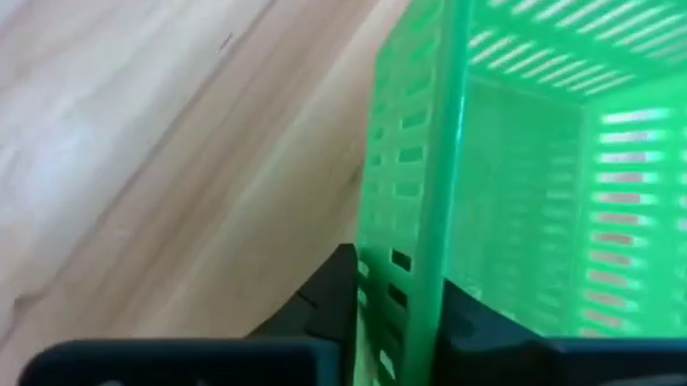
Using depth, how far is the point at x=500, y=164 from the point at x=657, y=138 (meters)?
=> 0.061 m.
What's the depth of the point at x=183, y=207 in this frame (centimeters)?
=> 13.3 cm.
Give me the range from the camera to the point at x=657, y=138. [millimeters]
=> 160 mm.
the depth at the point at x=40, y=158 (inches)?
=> 4.5 in.
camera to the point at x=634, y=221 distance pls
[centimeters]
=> 16.5 cm.
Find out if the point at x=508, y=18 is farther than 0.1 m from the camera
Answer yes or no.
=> Yes.
